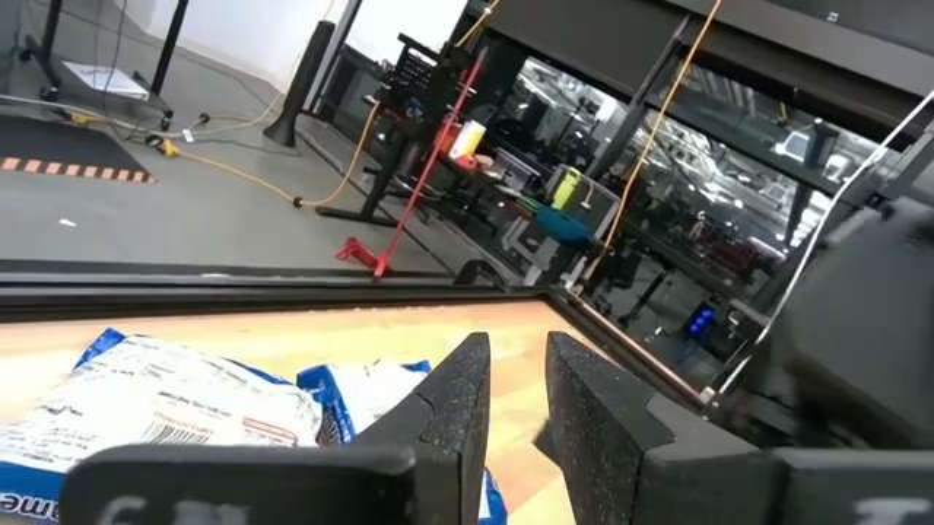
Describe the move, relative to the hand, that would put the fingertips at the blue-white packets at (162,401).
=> Left by 0.157m, then down by 0.081m, then forward by 0.090m.
